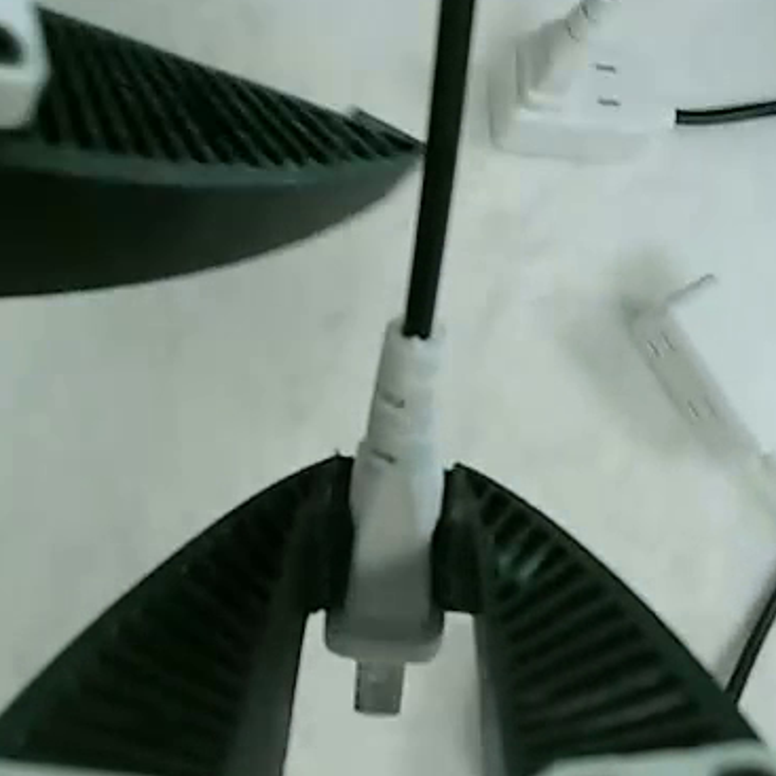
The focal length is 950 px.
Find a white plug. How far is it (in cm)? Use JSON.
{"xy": [567, 98], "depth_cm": 30.1}
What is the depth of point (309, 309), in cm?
28.2
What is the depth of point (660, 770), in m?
0.078
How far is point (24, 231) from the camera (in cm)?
9.8
